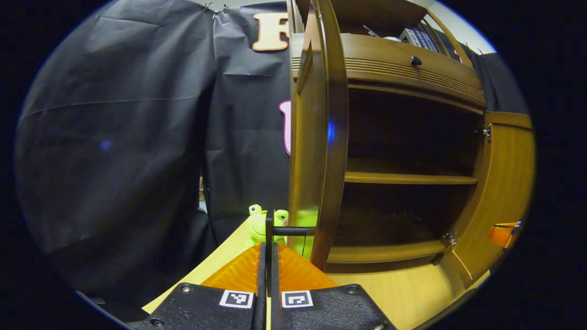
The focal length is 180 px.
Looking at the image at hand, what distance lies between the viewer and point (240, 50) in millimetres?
627

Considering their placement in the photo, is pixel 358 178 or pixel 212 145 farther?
pixel 212 145

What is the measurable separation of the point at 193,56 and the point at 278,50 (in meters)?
0.374

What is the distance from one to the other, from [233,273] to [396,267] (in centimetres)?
58.9

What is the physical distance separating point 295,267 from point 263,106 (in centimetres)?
67.7

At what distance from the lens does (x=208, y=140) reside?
0.605 m

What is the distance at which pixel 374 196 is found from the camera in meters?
0.649

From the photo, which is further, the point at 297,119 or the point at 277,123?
the point at 277,123

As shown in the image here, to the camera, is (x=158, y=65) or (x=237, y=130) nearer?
(x=158, y=65)

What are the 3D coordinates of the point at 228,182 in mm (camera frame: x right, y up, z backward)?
(-266, -82, -683)

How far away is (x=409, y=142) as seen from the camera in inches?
23.85

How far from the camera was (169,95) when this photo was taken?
39.9cm

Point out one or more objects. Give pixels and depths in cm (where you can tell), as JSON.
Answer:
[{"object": "light wooden table", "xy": [405, 295]}, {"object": "green frog plush", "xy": [258, 222], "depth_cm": 49.3}]

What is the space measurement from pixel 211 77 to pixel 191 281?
0.808 metres

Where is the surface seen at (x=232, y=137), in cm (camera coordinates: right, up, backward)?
(-23.8, 12.3, -65.7)

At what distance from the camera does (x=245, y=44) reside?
2.078 feet

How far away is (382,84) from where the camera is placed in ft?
0.921

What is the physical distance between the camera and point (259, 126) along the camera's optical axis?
2.246ft
